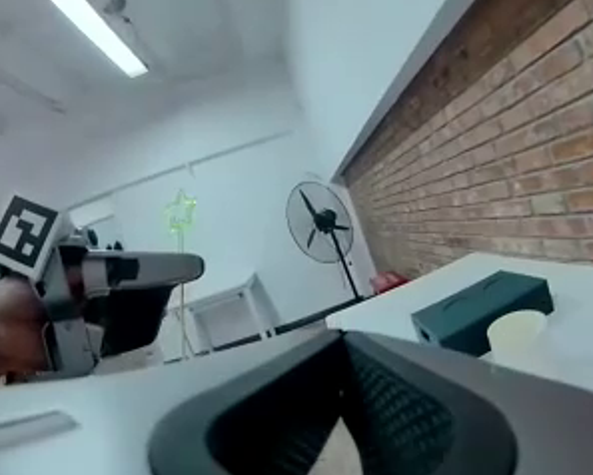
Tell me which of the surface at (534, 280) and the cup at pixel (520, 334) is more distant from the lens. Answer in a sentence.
Between the surface at (534, 280) and the cup at pixel (520, 334), the more distant from the lens is the surface at (534, 280).
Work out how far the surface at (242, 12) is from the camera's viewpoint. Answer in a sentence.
The range from the camera to the surface at (242, 12) is 235 cm.
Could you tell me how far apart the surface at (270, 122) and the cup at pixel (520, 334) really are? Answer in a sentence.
A straight line from the surface at (270, 122) to the cup at pixel (520, 334) would be 330 cm long.
